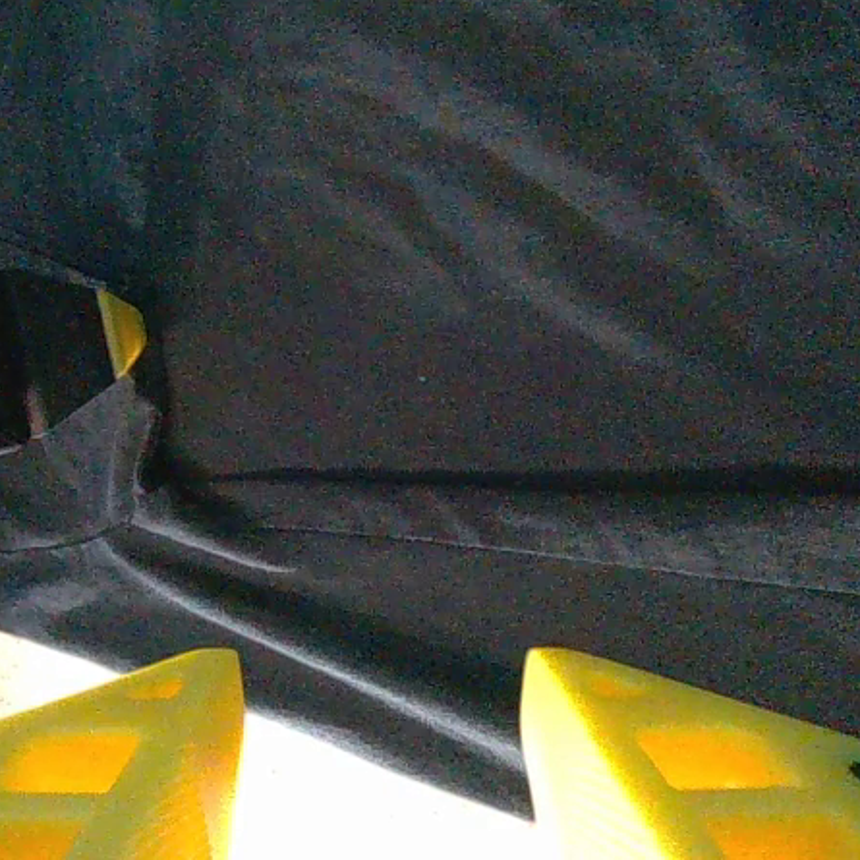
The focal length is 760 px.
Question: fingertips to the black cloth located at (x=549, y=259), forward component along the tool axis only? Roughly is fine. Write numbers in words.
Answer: one hundred forty-seven millimetres

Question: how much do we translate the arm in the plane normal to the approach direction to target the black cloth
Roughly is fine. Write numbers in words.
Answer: right by fifty millimetres, up by thirteen millimetres

